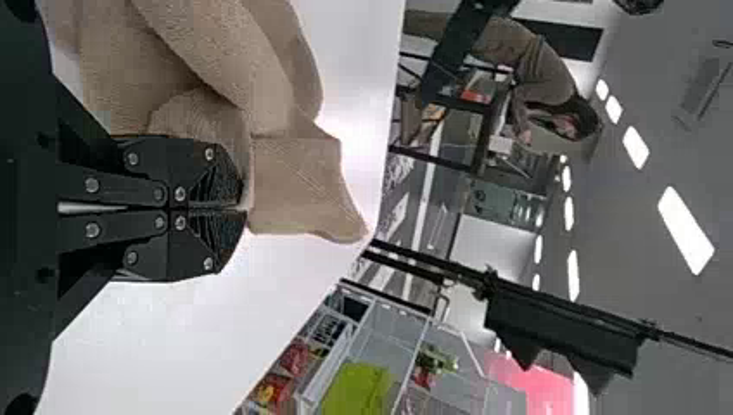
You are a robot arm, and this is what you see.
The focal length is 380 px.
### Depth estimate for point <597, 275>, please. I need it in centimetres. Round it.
Approx. 550 centimetres

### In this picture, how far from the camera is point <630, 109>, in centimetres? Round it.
Approx. 556 centimetres

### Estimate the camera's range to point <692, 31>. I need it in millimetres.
Approx. 4167 millimetres

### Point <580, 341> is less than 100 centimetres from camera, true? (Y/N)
N

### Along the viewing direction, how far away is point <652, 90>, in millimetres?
Approx. 4895 millimetres

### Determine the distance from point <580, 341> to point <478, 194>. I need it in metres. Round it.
Approx. 9.89 metres

